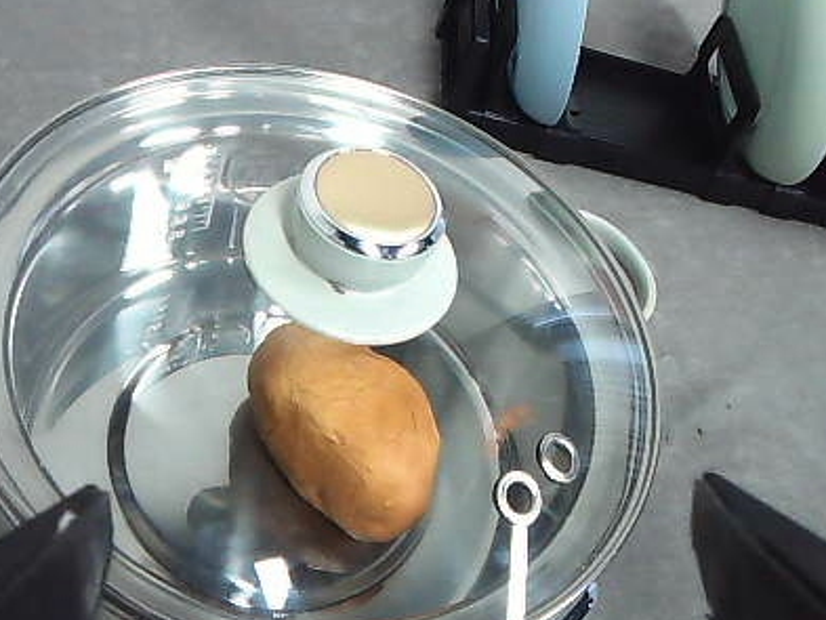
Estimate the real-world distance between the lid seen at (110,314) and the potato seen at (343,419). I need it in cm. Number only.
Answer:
10.6
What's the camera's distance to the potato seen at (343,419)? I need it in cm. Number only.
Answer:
35.2
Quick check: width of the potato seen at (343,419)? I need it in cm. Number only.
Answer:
8.6
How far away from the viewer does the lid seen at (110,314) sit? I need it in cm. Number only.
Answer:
38.1
